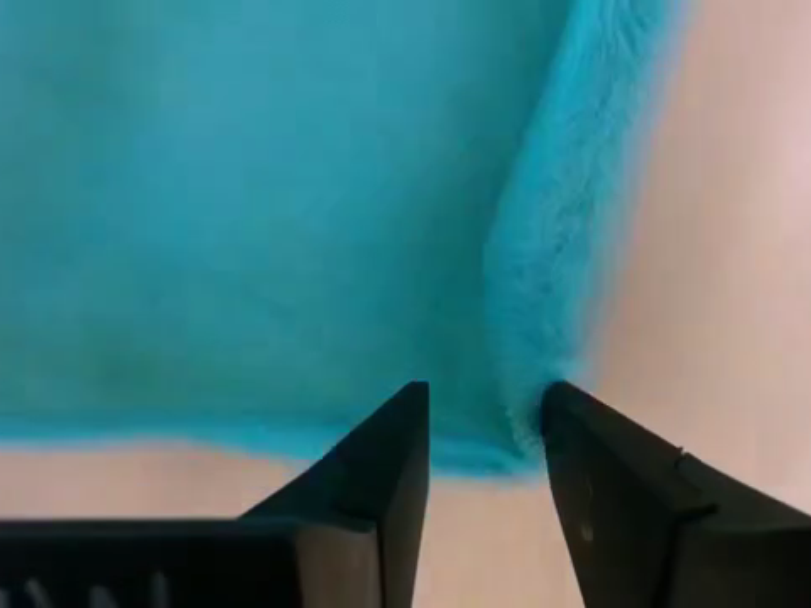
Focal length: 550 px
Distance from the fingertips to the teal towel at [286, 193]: 60 mm.
